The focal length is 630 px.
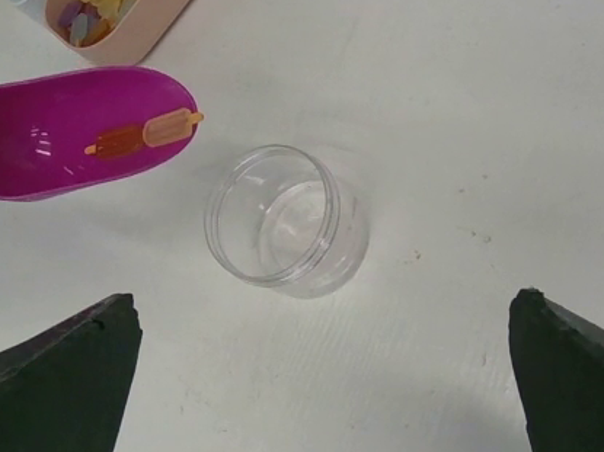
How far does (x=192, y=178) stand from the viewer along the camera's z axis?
462mm

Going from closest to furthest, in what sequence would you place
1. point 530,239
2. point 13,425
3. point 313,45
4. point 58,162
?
point 13,425
point 58,162
point 530,239
point 313,45

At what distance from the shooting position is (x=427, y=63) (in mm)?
409

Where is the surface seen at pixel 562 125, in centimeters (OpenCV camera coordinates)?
(15.2, -5.9, 35.9)

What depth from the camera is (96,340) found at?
12.1 centimetres

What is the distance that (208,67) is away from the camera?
488mm

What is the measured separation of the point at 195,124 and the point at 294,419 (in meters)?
0.183

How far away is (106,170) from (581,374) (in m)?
0.268

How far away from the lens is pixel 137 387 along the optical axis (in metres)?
0.427

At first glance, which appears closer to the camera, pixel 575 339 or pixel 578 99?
pixel 575 339

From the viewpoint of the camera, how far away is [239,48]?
481 mm

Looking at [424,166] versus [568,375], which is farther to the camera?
[424,166]

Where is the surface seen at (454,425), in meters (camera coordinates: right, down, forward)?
(0.082, 0.108, 0.334)

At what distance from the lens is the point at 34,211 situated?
20.48 inches

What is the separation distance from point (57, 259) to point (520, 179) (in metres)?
0.353

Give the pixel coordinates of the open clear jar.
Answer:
(287,221)

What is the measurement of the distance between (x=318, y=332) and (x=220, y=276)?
8.4 cm

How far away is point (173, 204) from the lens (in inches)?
18.22
